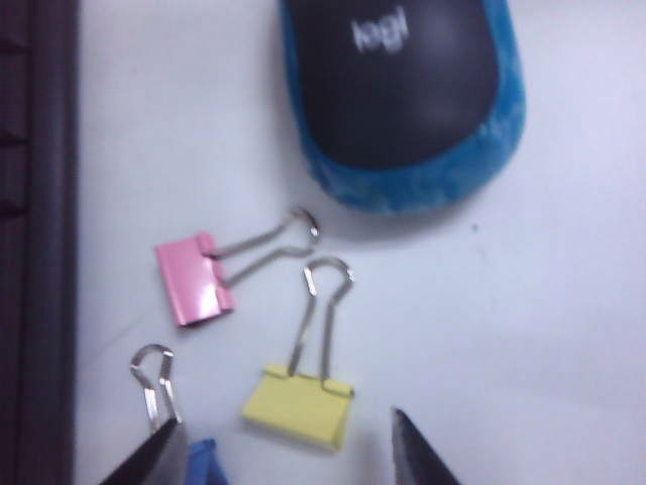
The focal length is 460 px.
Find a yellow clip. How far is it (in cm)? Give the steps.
Pixel: (304, 406)
Edge pixels: (290, 434), (350, 269)
Apparent size = sqrt((350 - 290)^2 + (434 - 269)^2) = 176 px
Actual size: about 4.6 cm
Depth = focal length * actual size / apparent size = 460 * 4.6 / 176 = 12.0 cm
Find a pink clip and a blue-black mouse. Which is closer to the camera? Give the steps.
Pink clip: at (198, 295), depth: about 13.5 cm
Blue-black mouse: at (407, 90), depth: about 9.2 cm
Depths: 9.2 < 13.5
Closer to the camera: blue-black mouse
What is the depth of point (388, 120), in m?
0.095
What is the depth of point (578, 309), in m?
0.109
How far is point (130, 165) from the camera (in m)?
0.157
